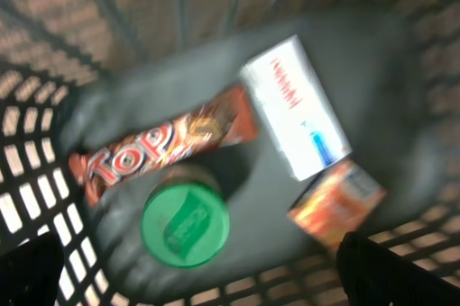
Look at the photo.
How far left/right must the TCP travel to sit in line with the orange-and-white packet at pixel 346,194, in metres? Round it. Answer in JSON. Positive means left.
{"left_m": -0.14}
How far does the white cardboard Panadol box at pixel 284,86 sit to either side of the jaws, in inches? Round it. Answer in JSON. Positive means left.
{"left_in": -3}
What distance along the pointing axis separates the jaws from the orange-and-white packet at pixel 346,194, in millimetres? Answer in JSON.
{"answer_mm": 157}
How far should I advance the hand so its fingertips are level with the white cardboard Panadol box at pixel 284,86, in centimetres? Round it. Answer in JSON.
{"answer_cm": 19}
